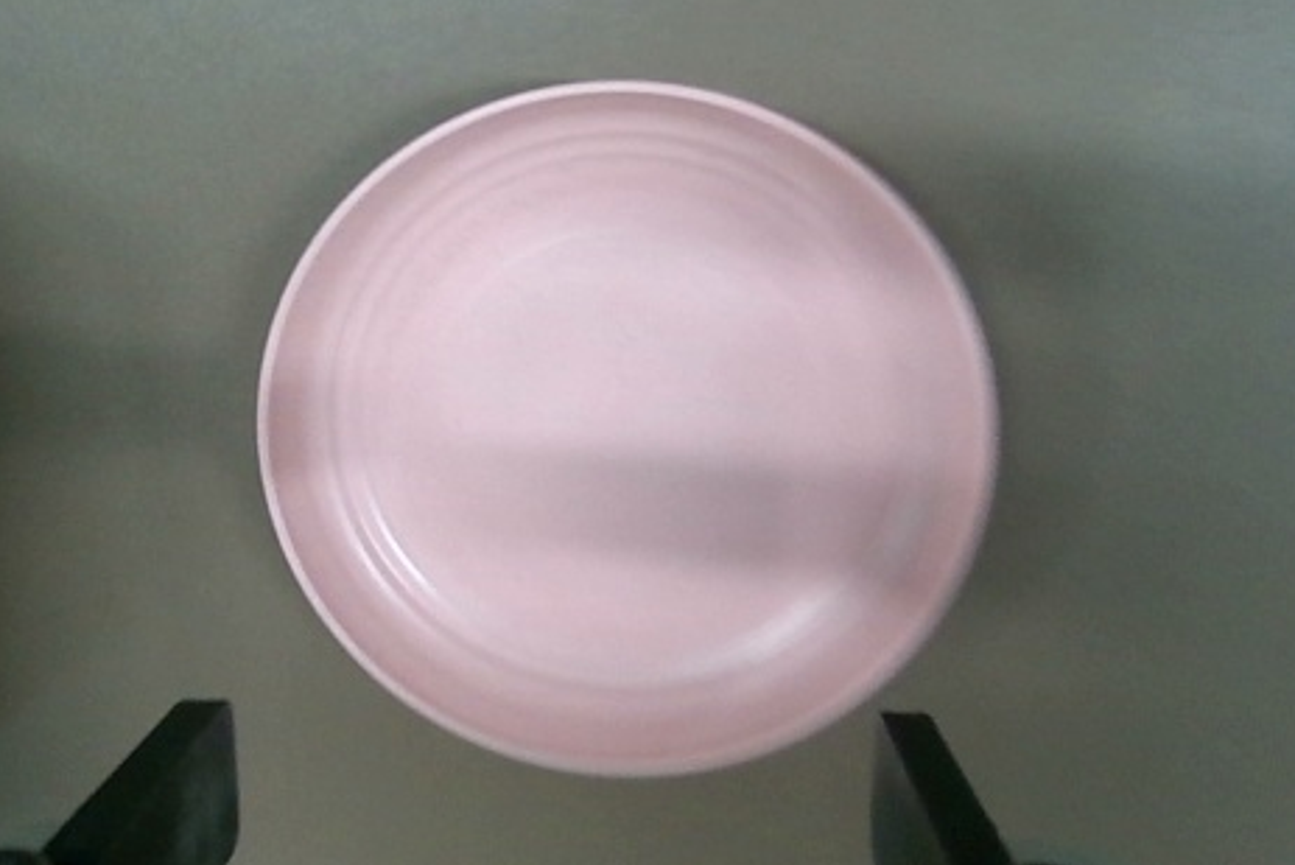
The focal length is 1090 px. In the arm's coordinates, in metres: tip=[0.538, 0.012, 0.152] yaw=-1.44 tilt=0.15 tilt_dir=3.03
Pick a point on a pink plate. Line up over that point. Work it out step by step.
Pink plate: at (630, 390)
Spot straight below the gripper: (608, 445)
Gap right in the image ≈ 0.006 m
Gap up in the image ≈ 0.017 m
Image right, in the arm's axes = (cos(yaw), sin(yaw)) = (cos(-1.44), sin(-1.44)) = (0.130, -0.991)
Image up, in the arm's axes = (-sin(yaw), cos(yaw)) = (0.991, 0.130)
Move = gap right × image right + gap up × image up = 0.006 × (0.130, -0.991) + 0.017 × (0.991, 0.130) = (0.018, -0.004) m
Target = tip + move = (0.538, 0.012) + (0.018, -0.004) = (0.556, 0.008) m
Length of the move = √(0.018² + (-0.004)²) = 0.018 m
Lined up to begin with (within 0.02 m)? 0.018 < 0.02, so yes
